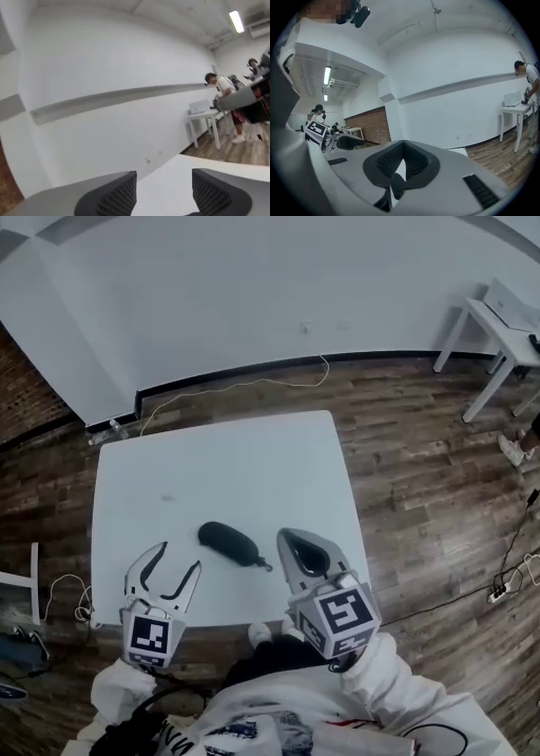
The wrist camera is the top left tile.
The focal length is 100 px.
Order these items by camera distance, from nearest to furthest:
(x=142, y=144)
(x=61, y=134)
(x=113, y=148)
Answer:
(x=61, y=134), (x=113, y=148), (x=142, y=144)

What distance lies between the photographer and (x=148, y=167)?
1.440 metres

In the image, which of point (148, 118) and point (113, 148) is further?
point (148, 118)

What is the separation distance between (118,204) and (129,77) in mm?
1413

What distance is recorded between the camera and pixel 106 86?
1.211 m

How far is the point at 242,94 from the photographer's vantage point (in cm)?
11.8

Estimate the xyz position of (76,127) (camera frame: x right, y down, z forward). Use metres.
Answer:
(-0.615, 0.190, 1.058)

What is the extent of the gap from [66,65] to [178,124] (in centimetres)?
199.5

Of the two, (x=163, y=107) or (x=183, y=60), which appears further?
(x=183, y=60)

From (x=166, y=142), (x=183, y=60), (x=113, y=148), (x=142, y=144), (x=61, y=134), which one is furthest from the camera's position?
(x=183, y=60)

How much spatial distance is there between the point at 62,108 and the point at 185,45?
300.4 cm

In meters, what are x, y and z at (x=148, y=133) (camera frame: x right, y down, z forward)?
(0.188, 0.389, 1.539)

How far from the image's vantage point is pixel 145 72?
1.561 meters

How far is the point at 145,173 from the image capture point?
1392mm

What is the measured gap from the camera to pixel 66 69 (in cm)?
99.7

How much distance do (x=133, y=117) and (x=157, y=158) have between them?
0.788m

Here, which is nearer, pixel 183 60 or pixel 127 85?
pixel 127 85

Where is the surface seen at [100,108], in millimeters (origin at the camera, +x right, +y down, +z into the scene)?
(-402, -4, 1235)

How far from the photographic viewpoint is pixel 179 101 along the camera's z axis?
6.804 feet

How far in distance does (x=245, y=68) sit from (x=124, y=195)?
5.341m

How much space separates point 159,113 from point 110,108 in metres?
0.835

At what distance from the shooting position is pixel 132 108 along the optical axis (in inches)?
57.98

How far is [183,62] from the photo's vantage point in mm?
2211
